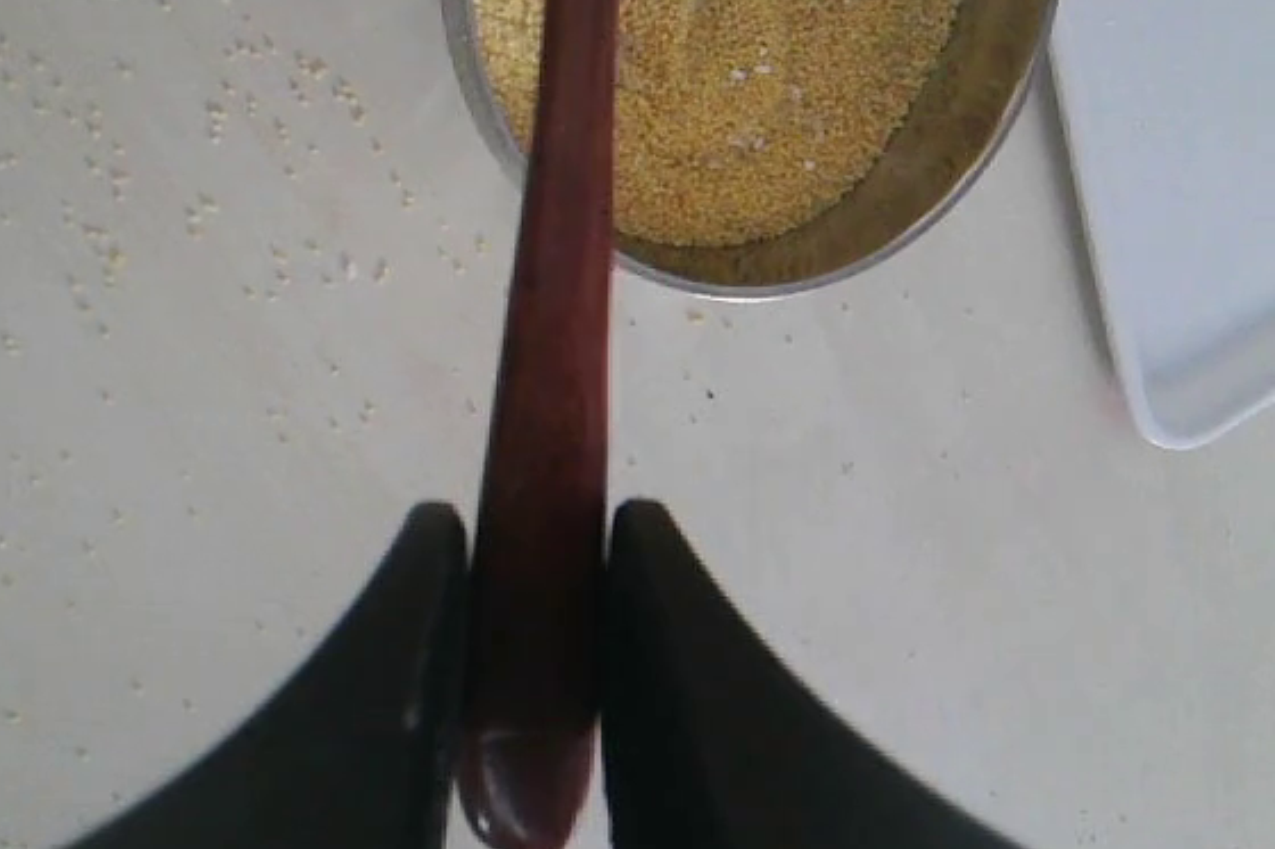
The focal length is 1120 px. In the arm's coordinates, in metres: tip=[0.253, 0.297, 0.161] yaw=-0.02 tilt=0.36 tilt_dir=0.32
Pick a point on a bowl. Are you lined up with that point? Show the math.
Bowl: at (1007, 71)
Where the gripper would land: (536, 584)
Offset right in the picture ≈ 0.149 m
Offset up in the picture ≈ 0.049 m
Picture right, in the arm's axes = (cos(yaw), sin(yaw)) = (cos(-0.02), sin(-0.02)) = (1.000, -0.020)
Picture up, in the arm's axes = (-sin(yaw), cos(yaw)) = (0.020, 1.000)
Move = offset right · picture right + offset up · picture up = 0.149 · (1.000, -0.020) + 0.049 · (0.020, 1.000) = (0.150, 0.046) m
Target = tip + move = (0.253, 0.297) + (0.150, 0.046) = (0.403, 0.343) m
Length of the move = √(0.150² + 0.046²) = 0.157 m
Lined up (within 0.02 m)? 0.157 ≥ 0.02, so no
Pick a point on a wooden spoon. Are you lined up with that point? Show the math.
Wooden spoon: at (552, 358)
Where the gripper would land: (536, 584)
Offset right in the picture ≈ -0.002 m
Offset up in the picture ≈ 0.026 m
Picture right, in the arm's axes = (cos(yaw), sin(yaw)) = (cos(-0.02), sin(-0.02)) = (1.000, -0.020)
Picture up, in the arm's axes = (-sin(yaw), cos(yaw)) = (0.020, 1.000)
Move = offset right · picture right + offset up · picture up = -0.002 · (1.000, -0.020) + 0.026 · (0.020, 1.000) = (-0.001, 0.026) m
Target = tip + move = (0.253, 0.297) + (-0.001, 0.026) = (0.252, 0.323) m
Length of the move = √((-0.001)² + 0.026²) = 0.026 m
Lined up (within 0.02 m)? 0.026 ≥ 0.02, so no
